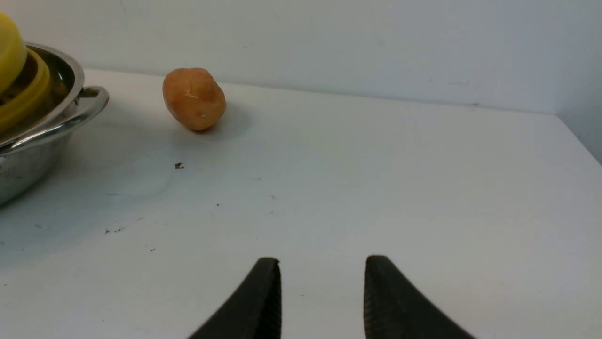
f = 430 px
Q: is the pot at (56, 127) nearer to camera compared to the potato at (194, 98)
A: Yes
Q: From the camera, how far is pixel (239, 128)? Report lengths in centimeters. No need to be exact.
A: I'd estimate 48 centimeters.
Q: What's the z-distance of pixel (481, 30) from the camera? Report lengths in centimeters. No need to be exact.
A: Somewhere near 51 centimeters.
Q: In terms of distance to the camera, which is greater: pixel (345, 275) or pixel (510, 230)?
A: Pixel (510, 230) lies farther out.
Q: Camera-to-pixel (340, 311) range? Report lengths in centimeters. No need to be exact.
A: Close to 29 centimeters.
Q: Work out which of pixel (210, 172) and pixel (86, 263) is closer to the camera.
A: Pixel (86, 263).
